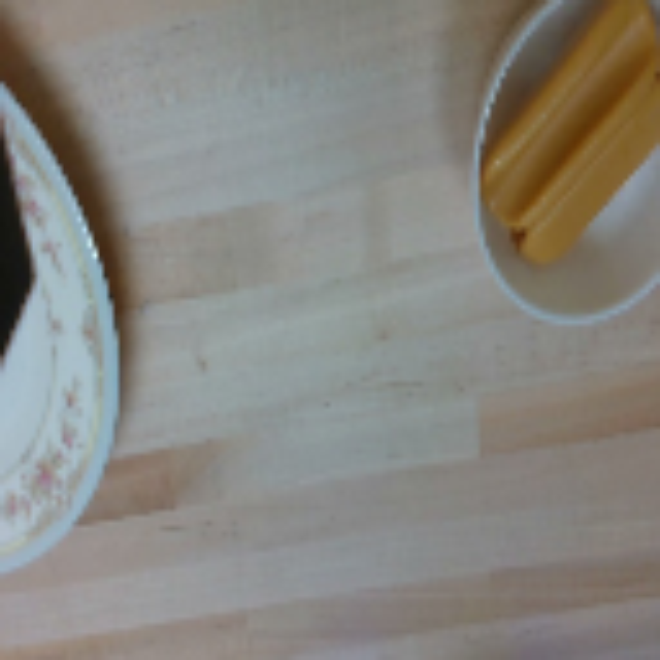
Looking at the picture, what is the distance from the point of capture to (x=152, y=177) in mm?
313

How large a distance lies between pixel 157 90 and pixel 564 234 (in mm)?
202

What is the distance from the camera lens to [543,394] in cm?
34.8

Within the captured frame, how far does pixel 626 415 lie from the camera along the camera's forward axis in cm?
35.1

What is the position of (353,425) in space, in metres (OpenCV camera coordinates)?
(0.012, 0.041, 0.355)

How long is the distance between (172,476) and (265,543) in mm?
62

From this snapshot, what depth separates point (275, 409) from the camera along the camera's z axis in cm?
35.1

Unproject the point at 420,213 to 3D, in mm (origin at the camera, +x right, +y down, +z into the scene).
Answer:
(45, -43, 322)

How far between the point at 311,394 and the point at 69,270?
5.18 inches

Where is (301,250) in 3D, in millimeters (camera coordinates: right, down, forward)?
(-15, -30, 328)

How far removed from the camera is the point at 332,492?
0.37 metres

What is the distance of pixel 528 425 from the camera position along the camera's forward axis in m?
0.35

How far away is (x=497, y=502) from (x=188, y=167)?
0.22 m

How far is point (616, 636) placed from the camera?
40.7cm

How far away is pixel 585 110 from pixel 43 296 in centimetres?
27.1

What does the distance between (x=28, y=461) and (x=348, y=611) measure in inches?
7.79

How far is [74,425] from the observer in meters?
0.34

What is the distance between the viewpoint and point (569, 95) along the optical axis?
29.3 cm
